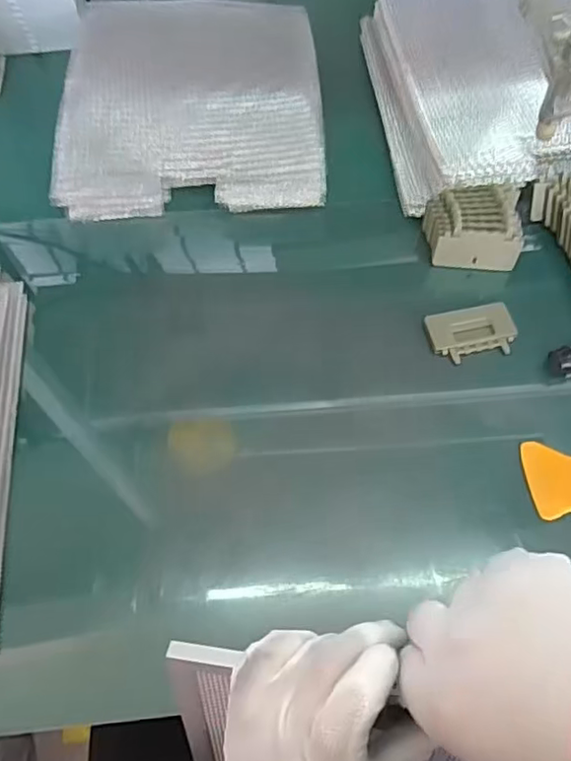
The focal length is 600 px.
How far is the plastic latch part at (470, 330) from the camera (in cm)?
59.7
